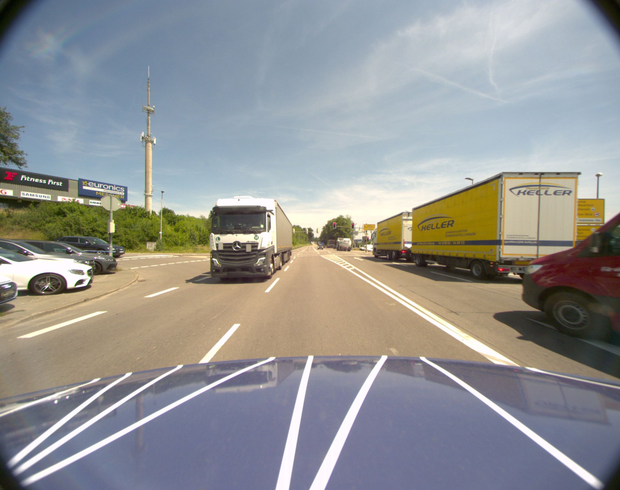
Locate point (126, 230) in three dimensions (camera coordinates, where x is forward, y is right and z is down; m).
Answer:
(29.08, -24.72, -2.26)

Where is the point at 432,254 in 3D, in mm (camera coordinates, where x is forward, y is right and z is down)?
(12424, 6941, 413)

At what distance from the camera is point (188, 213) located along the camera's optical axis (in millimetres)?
51027

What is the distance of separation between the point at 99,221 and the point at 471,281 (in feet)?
125

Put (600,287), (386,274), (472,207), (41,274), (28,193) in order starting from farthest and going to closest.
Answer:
(28,193), (386,274), (472,207), (41,274), (600,287)

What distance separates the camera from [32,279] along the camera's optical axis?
6470mm

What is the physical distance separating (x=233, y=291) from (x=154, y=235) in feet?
97.9

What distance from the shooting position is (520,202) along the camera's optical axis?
740cm

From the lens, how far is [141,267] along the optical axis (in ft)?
51.4

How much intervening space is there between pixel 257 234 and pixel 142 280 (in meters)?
7.22

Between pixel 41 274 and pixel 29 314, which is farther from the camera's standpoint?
pixel 41 274

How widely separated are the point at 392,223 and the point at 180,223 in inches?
1526

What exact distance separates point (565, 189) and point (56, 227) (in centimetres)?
3989

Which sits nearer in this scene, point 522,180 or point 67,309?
point 67,309

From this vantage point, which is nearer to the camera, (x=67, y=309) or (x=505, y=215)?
(x=67, y=309)

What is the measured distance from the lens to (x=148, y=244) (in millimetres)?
30302

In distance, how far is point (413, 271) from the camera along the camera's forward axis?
1275 centimetres

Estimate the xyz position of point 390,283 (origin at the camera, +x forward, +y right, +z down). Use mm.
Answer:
(8936, 3257, 1480)

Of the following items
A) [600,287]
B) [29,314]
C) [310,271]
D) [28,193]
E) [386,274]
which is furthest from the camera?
[28,193]

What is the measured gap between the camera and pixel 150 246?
3044cm

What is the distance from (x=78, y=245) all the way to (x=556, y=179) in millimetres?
28378

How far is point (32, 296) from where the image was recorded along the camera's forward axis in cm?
697

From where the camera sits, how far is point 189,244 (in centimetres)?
3702
